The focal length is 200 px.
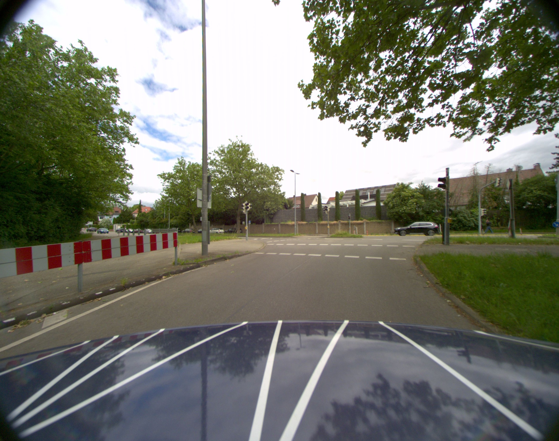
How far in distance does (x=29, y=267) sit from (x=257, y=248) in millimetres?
8926

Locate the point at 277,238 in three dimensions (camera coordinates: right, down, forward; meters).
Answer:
(-0.33, 1.64, 19.74)

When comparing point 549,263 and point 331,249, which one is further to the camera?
point 331,249

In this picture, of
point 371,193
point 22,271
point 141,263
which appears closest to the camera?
point 22,271

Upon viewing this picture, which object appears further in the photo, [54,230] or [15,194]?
[54,230]

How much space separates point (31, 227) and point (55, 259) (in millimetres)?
15342

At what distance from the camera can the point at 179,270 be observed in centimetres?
673

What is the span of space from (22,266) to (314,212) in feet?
125

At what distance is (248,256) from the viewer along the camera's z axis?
934 cm

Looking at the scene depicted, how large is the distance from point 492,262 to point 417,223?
28.2 meters

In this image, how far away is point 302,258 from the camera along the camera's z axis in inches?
330

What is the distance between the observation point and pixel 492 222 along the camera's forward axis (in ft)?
83.6

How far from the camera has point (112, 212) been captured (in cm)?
3259

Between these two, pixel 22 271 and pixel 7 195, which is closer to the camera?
pixel 22 271

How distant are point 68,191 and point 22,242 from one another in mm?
9253

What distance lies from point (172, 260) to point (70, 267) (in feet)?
14.3

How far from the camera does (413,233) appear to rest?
22944 mm

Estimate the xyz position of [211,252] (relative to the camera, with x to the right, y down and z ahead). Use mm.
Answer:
(-3602, 1529, 10161)

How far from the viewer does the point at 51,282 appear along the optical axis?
631cm

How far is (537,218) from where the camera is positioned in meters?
26.2

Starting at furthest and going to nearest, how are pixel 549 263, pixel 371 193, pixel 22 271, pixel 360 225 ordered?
pixel 371 193 → pixel 360 225 → pixel 549 263 → pixel 22 271

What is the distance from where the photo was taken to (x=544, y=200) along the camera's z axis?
25068 mm

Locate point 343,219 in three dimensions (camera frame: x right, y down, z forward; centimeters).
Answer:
(1198, -54, 3714)
